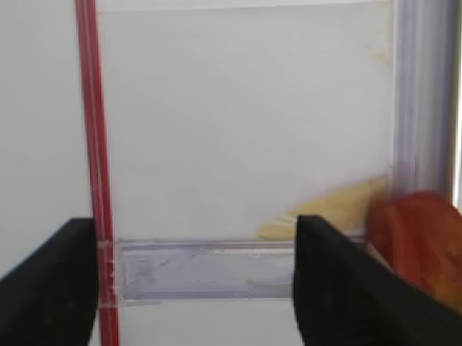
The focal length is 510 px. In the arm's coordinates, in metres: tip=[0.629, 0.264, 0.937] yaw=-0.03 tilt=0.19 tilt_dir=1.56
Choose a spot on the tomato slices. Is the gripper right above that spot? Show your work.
Tomato slices: pixel (423, 244)
Going straight down, the gripper lands at: (193, 132)
Offset right in the image ≈ 0.109 m
Offset up in the image ≈ -0.047 m
Image right, in the arm's axes = (cos(yaw), sin(yaw)) = (cos(-0.03), sin(-0.03)) = (1.000, -0.030)
Image up, in the arm's axes = (-sin(yaw), cos(yaw)) = (0.030, 1.000)
Move = offset right · image right + offset up · image up = 0.109 · (1.000, -0.030) + (-0.047) · (0.030, 1.000) = (0.108, -0.050) m
Target = tip + move = (0.629, 0.264) + (0.108, -0.050) = (0.737, 0.214) m
Distance to move = √(0.108² + (-0.050)²) = 0.119 m
Lined up (within 0.02 m)? 0.119 ≥ 0.02, so no
